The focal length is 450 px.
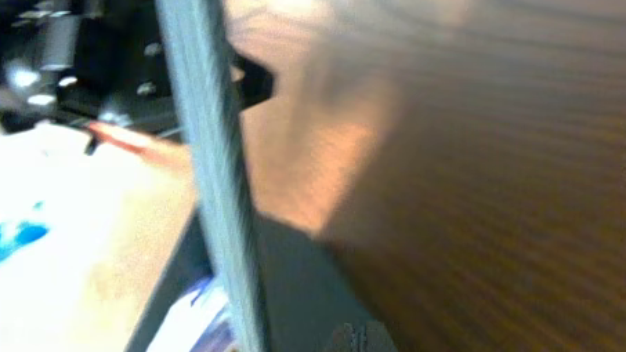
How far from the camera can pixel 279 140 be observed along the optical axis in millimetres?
406

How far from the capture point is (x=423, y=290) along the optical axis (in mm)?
207

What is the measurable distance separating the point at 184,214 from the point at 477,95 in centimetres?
40.4

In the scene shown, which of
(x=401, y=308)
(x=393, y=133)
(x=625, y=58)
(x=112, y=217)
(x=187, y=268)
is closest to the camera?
(x=625, y=58)

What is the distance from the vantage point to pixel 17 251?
2.942ft

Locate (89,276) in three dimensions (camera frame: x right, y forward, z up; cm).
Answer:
(-42.4, 88.2, -19.3)

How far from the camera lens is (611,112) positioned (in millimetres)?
165

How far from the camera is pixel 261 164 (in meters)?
0.42

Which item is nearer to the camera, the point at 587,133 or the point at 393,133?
the point at 587,133

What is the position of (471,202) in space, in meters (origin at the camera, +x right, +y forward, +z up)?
(0.074, 0.204, -0.012)

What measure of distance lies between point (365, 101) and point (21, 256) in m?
0.86

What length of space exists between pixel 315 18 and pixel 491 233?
1.050 ft

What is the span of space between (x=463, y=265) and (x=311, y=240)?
0.419ft

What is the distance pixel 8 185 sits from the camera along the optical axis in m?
0.87

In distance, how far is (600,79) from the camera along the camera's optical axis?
0.571 ft

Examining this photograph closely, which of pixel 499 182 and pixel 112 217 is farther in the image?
pixel 112 217

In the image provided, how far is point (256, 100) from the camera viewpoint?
0.24m

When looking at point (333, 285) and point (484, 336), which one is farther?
point (333, 285)

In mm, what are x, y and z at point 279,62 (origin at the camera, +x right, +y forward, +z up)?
(-34, 479, 118)

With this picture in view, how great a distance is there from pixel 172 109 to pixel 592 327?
214mm

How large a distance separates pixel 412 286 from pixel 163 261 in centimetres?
40.2

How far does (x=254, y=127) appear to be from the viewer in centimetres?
46.6

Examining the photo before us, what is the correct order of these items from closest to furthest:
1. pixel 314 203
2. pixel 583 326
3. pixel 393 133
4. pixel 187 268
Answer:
pixel 583 326 → pixel 187 268 → pixel 393 133 → pixel 314 203
